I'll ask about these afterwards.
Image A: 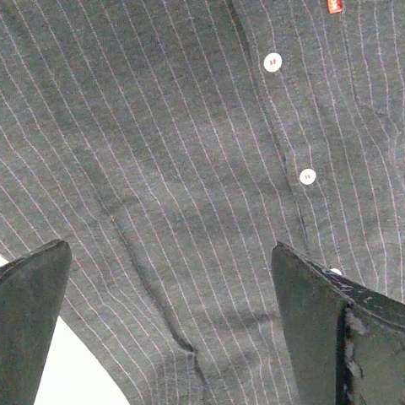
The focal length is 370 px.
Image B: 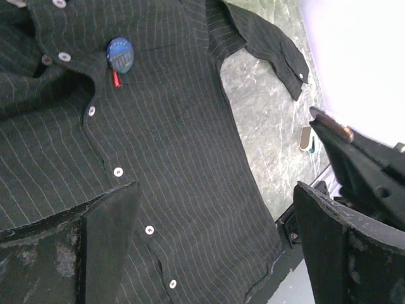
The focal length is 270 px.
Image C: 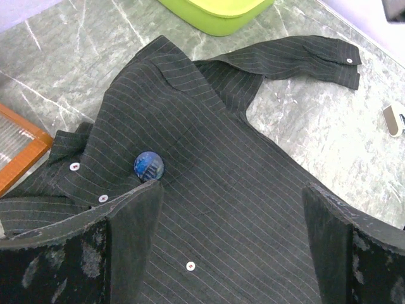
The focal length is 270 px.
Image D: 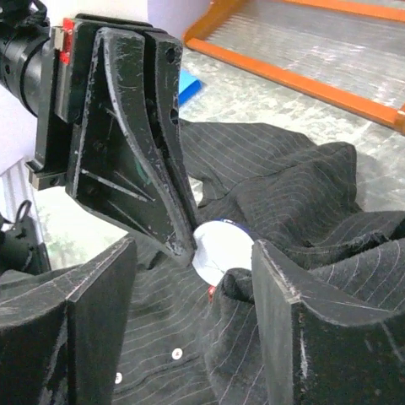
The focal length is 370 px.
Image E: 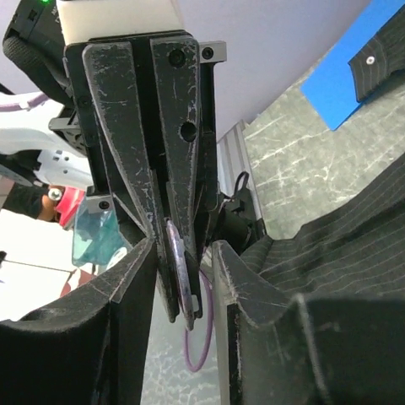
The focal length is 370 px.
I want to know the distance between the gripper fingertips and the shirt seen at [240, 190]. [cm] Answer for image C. 26.6
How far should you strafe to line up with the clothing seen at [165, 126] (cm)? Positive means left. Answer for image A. 0.8
